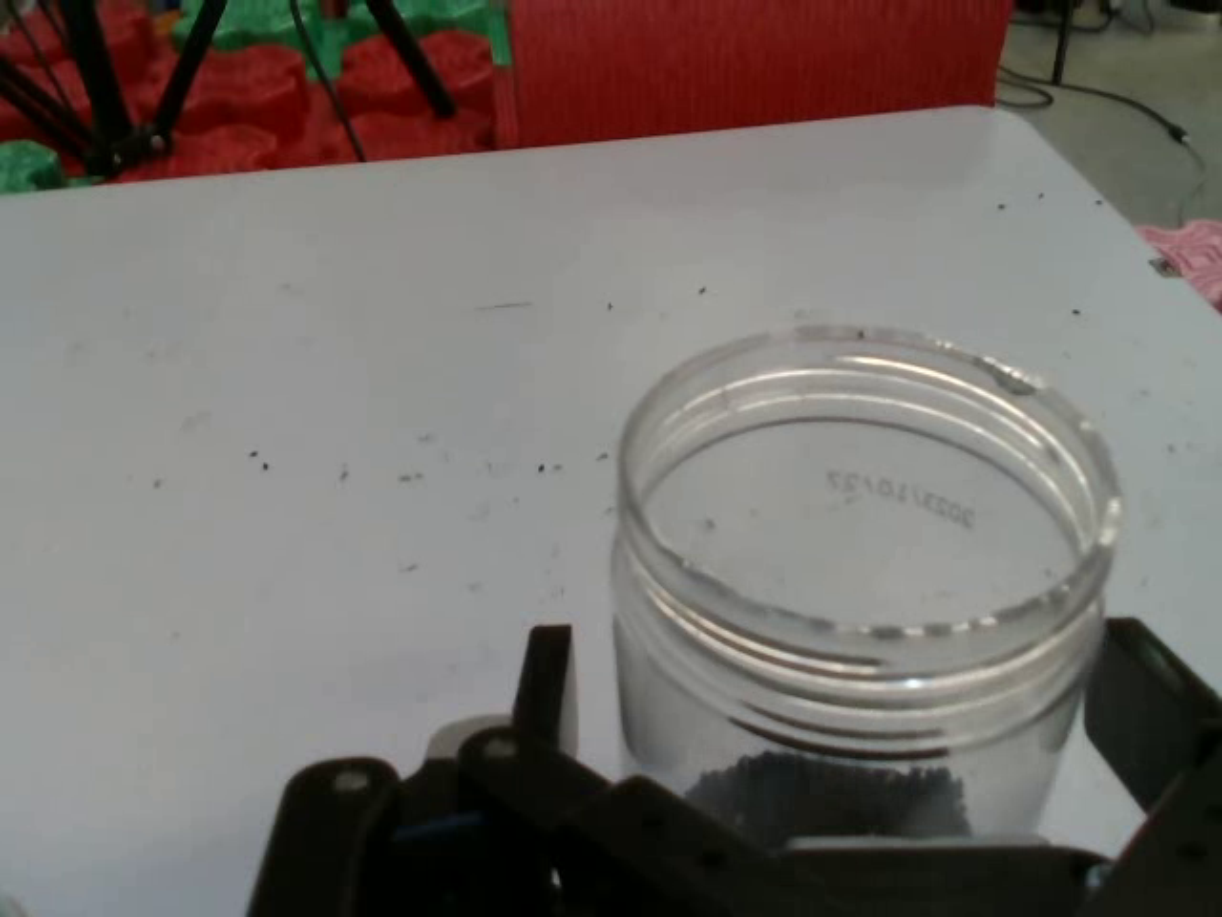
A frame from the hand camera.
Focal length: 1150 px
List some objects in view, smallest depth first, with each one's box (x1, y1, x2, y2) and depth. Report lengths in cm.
red plastic block: [510, 0, 1012, 145]; 69.7 cm
black tripod: [0, 0, 456, 178]; 78.1 cm
red plastic block: [118, 124, 277, 183]; 81.1 cm
red plastic block: [328, 109, 493, 162]; 82.6 cm
red plastic block: [493, 67, 519, 149]; 85.0 cm
red plastic block: [277, 82, 338, 168]; 85.4 cm
red plastic block: [0, 59, 92, 149]; 87.5 cm
red plastic block: [134, 46, 307, 141]; 90.4 cm
red plastic block: [338, 31, 495, 118]; 91.0 cm
pink cloth: [1138, 220, 1222, 313]; 93.8 cm
red plastic block: [0, 0, 157, 84]; 103.1 cm
green plastic block: [306, 19, 351, 80]; 107.0 cm

